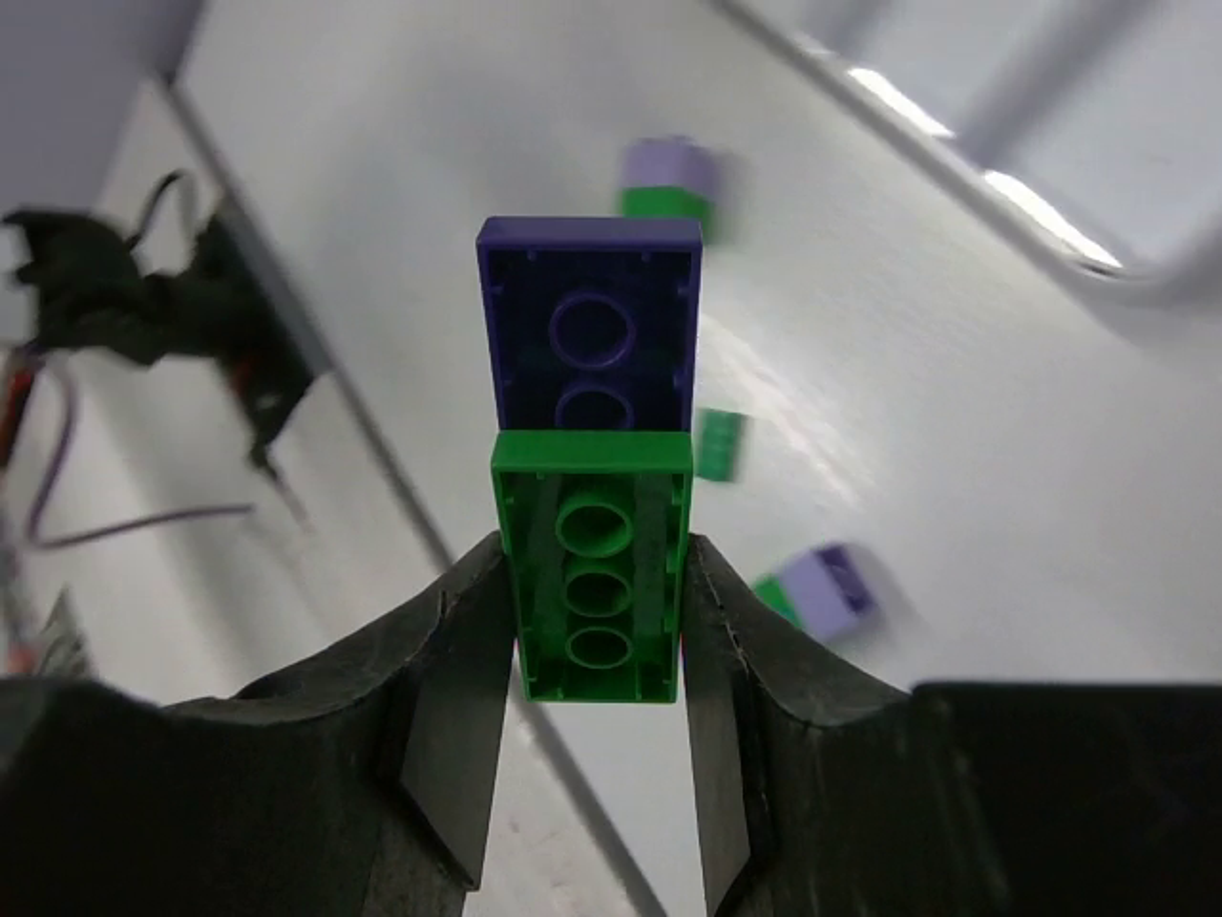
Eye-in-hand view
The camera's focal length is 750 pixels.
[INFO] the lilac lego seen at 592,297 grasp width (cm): 3
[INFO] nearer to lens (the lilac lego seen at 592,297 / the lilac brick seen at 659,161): lilac lego
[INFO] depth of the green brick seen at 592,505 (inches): 5
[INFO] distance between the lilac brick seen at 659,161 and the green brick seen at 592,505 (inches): 10
